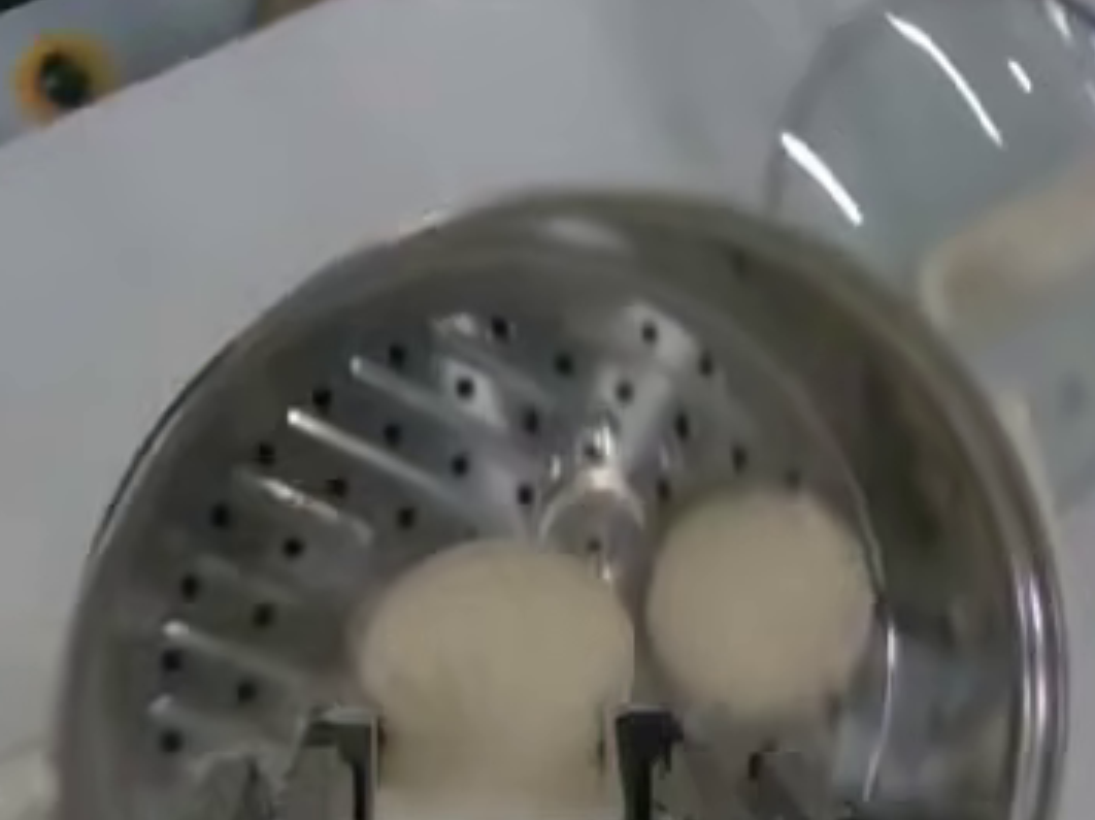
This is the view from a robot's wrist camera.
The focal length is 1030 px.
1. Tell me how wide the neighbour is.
7.1 centimetres.
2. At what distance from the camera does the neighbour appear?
31.8 centimetres.
